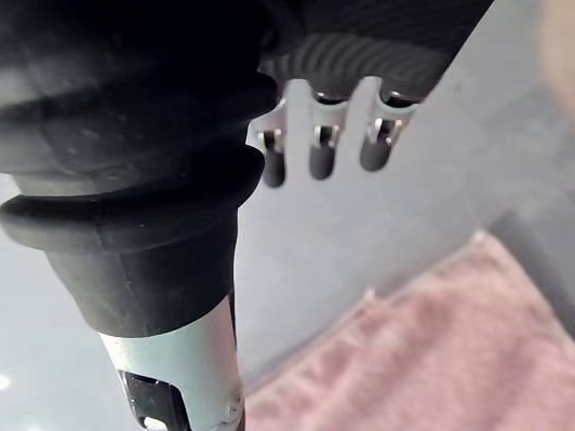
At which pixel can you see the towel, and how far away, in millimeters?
[446,373], 331 millimeters

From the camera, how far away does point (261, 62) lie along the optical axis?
6.6 cm

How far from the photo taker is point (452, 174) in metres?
0.387

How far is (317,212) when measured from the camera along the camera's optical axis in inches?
15.45

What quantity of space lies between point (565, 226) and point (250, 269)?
36.7 centimetres

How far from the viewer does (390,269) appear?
0.369 m

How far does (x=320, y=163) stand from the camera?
6.85 inches

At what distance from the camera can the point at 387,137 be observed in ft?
0.500

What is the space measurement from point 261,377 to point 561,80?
0.518 metres

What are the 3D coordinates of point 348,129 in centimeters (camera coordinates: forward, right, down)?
(41.0, 7.8, -11.0)

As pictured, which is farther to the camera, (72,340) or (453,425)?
(72,340)

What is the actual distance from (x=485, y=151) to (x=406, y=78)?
1.189 feet

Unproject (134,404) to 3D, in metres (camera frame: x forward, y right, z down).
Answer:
(0.076, -0.035, 0.043)

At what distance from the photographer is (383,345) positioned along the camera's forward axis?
35.1cm

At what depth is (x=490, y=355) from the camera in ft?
1.079

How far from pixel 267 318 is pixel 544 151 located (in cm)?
38.6

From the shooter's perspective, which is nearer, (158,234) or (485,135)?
(158,234)

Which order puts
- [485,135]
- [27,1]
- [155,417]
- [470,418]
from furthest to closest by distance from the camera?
[485,135] → [470,418] → [155,417] → [27,1]
